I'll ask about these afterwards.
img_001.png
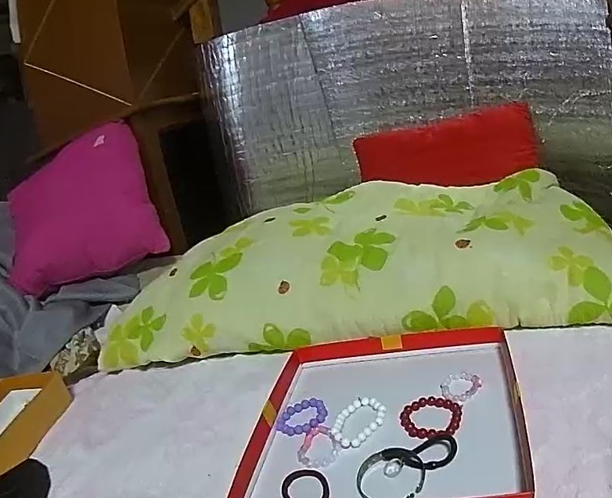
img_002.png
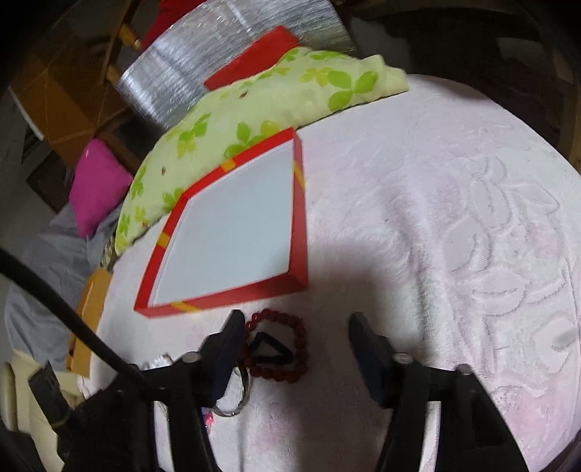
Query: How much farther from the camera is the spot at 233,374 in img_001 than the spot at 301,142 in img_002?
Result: 32.0 cm.
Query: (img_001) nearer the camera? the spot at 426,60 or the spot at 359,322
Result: The spot at 359,322.
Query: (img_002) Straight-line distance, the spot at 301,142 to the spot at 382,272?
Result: 27.0 cm.
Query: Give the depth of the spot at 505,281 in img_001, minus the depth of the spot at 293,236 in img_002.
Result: 38.9 cm.
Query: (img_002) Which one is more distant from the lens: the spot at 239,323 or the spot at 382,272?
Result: The spot at 382,272.
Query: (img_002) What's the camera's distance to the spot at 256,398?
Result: 15.2 cm.
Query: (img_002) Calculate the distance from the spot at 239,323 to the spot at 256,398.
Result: 9.0 cm.
